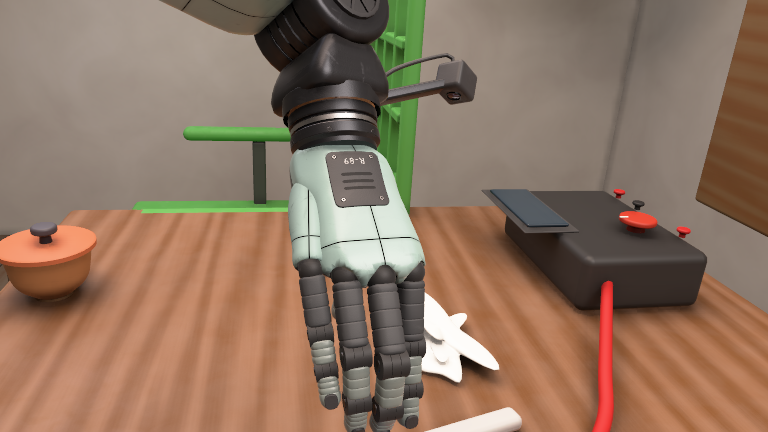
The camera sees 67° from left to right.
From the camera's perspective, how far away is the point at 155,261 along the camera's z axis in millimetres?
924

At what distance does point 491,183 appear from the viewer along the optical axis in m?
3.07

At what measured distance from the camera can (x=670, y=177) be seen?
265.4cm

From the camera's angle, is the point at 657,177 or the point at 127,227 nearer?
the point at 127,227

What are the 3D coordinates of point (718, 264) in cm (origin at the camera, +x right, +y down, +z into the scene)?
(136.2, 19.8, 237.4)

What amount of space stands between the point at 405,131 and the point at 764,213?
74.5 cm

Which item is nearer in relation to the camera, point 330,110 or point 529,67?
point 330,110

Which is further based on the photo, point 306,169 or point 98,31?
point 98,31

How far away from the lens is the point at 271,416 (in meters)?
0.61

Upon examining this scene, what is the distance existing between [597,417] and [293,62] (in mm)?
481

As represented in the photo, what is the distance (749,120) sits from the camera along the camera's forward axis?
3.969 ft

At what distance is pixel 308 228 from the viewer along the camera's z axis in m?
0.34

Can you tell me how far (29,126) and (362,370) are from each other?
9.092ft

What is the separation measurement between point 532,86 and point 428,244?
2.10 meters

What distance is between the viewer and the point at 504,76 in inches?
112.97

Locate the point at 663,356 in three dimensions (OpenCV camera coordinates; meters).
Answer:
(0.362, 0.182, 0.754)

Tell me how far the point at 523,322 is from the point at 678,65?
2.25 meters

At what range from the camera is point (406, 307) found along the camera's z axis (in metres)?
0.34

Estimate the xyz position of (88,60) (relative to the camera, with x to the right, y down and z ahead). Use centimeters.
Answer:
(-127.4, -67.0, 251.3)

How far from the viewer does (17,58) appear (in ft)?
8.08

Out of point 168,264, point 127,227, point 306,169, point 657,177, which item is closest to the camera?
point 306,169

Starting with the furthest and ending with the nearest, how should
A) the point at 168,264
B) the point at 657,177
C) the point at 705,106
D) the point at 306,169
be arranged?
the point at 657,177 > the point at 705,106 > the point at 168,264 > the point at 306,169

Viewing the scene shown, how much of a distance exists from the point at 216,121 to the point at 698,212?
216.9 cm
